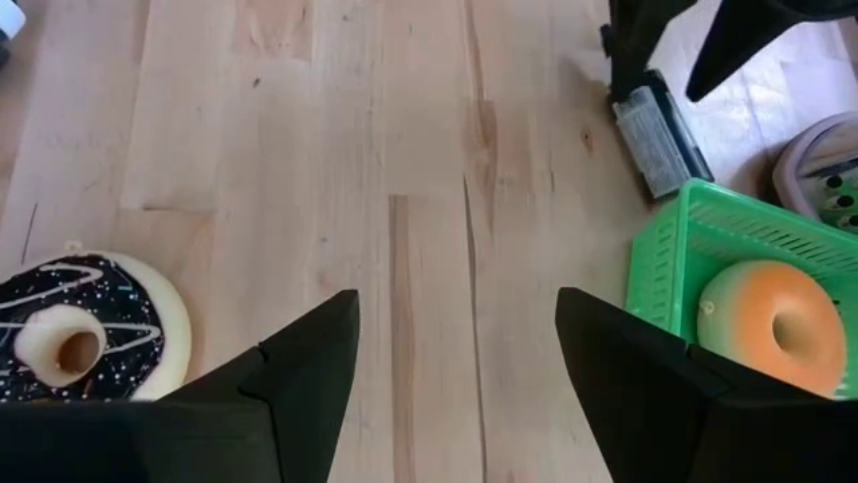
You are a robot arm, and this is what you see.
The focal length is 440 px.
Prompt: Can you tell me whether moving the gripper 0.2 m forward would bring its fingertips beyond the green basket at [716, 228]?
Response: Yep.

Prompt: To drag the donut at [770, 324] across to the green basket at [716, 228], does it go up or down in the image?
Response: Up.

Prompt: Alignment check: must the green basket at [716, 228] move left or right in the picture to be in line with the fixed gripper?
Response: Left.

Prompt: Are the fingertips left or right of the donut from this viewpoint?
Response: Left.

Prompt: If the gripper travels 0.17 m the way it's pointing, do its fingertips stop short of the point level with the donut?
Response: Nope.

